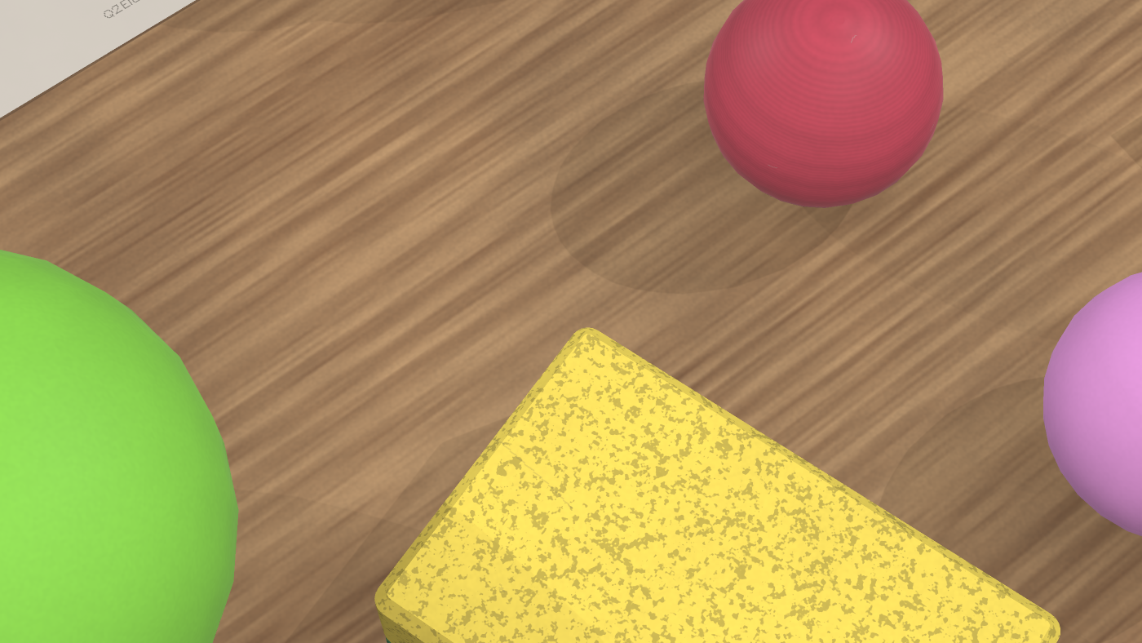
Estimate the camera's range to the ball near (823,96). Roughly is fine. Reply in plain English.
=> Maybe 12 inches.
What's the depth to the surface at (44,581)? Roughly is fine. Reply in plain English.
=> Roughly 9 inches.
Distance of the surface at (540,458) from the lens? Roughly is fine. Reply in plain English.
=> About 11 inches from the camera.
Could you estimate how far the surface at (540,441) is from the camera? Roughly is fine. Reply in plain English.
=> Depth: 11 inches.
